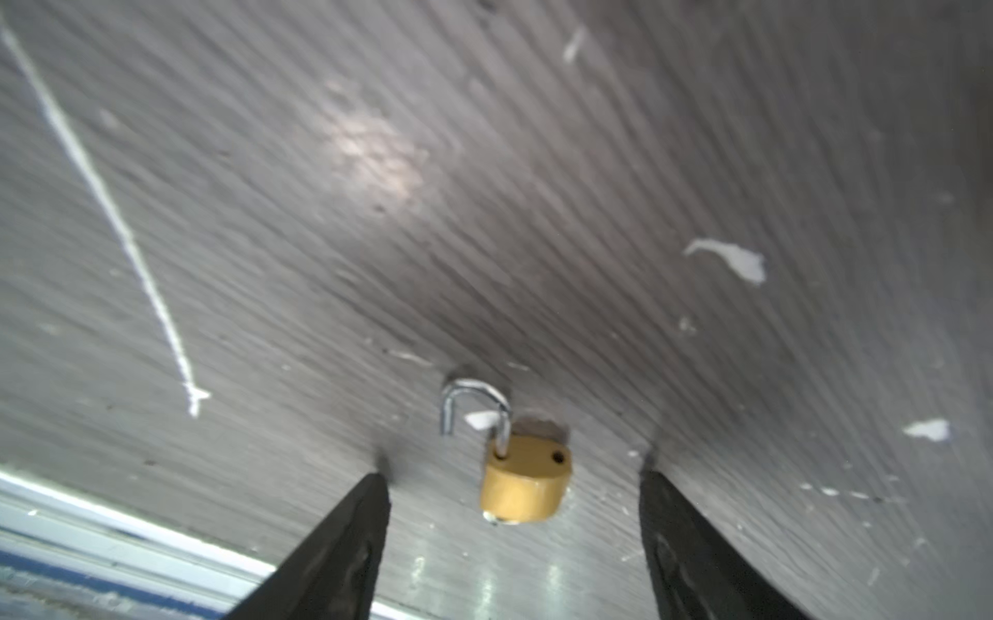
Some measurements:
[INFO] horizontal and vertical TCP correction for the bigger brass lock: 0.2 inches right, 0.6 inches up
